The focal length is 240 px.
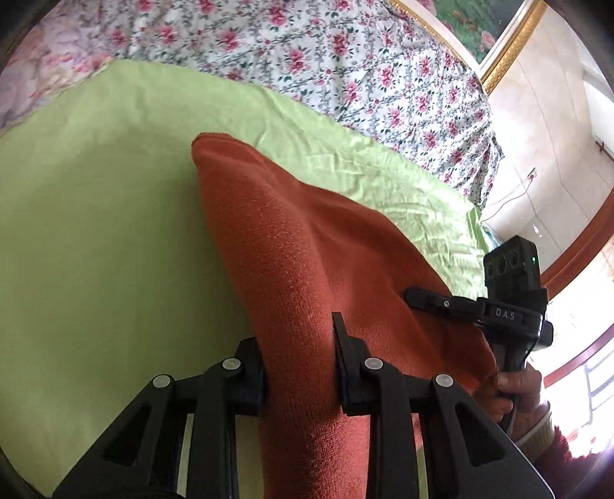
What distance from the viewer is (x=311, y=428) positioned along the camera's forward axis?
6.8 cm

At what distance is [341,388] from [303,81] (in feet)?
1.870

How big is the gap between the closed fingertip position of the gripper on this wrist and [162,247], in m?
0.146

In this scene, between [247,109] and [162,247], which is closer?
[162,247]

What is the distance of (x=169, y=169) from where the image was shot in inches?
9.43

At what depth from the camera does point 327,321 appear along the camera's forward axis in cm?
9.6

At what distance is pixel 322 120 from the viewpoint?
47.5 centimetres

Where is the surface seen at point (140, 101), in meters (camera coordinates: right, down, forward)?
(-0.274, -0.261, 0.264)

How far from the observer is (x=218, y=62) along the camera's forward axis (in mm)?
361

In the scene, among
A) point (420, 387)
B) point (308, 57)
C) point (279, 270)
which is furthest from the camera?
point (308, 57)

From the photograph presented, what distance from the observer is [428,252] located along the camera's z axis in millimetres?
427

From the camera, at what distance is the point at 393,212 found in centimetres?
44.9

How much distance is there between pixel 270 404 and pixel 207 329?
113 mm

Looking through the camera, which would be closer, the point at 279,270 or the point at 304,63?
the point at 279,270

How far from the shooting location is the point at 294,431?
0.068 metres

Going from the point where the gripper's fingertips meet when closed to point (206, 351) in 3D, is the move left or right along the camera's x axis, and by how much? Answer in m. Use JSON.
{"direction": "left", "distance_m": 0.072}

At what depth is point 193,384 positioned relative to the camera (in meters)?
0.069

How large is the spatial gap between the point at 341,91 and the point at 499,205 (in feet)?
4.688

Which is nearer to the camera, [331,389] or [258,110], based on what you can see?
[331,389]

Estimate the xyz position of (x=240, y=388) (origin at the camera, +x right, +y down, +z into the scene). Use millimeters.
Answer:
(-21, 45, 70)

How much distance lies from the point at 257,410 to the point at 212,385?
0.056 ft

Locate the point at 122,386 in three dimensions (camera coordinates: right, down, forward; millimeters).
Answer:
(-123, 88, 108)

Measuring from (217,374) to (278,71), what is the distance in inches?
21.92

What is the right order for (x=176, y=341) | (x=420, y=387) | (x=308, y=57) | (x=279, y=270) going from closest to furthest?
1. (x=420, y=387)
2. (x=279, y=270)
3. (x=176, y=341)
4. (x=308, y=57)

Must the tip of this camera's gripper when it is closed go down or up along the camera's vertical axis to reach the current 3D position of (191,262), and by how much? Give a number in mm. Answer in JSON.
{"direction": "up", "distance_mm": 30}

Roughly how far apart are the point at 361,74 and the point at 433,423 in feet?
2.033

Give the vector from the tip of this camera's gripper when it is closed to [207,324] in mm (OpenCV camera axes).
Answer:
(-75, 19, 40)
